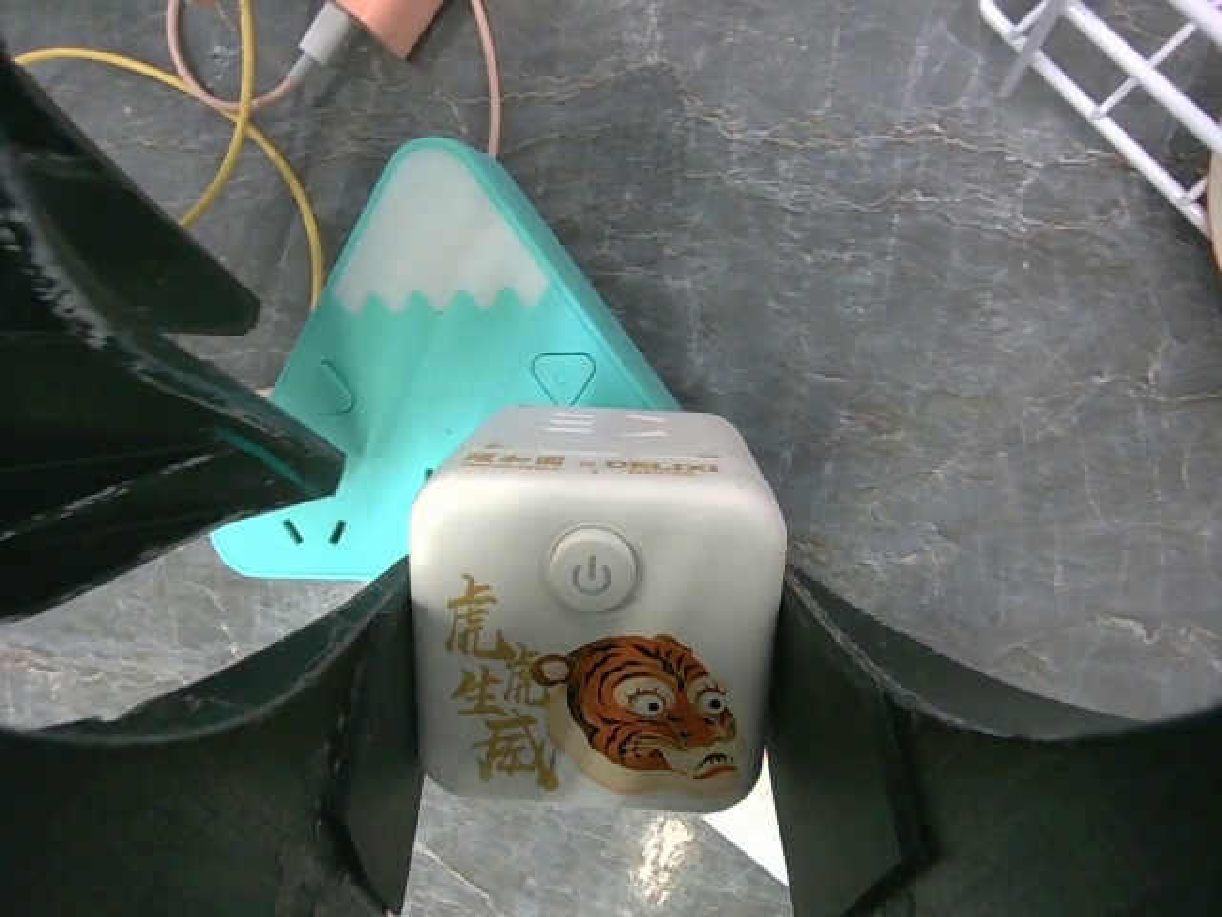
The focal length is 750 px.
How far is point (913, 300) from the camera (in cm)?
21.4
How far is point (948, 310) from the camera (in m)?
0.212
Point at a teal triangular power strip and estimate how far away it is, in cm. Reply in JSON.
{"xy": [455, 314], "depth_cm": 18.9}
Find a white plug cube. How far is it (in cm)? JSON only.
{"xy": [596, 562], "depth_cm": 10.8}
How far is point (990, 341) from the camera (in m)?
0.210
